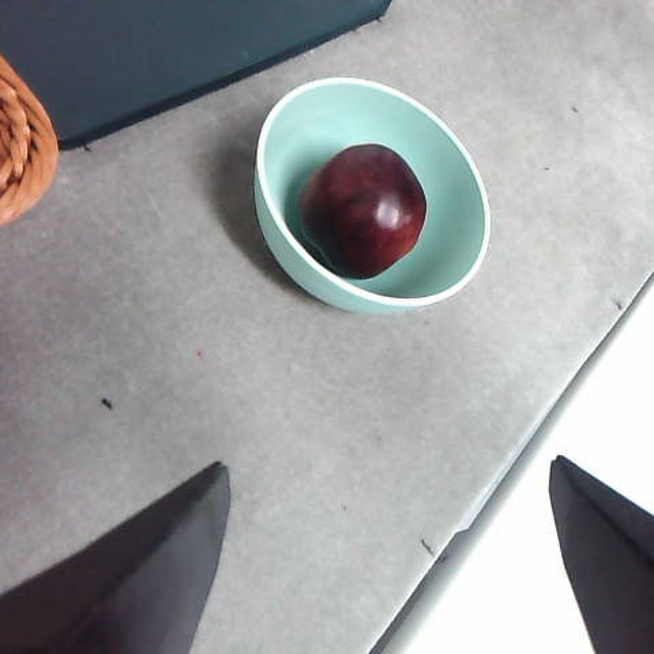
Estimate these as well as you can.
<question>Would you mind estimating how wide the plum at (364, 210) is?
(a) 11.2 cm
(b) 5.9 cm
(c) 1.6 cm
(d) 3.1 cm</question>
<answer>(b)</answer>
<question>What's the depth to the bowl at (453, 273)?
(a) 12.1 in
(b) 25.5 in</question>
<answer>(a)</answer>
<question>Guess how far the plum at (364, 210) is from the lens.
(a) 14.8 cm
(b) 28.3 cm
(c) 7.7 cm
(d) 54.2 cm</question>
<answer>(b)</answer>
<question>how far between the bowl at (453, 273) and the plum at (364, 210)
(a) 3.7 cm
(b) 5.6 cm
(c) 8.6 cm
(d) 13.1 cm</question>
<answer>(b)</answer>
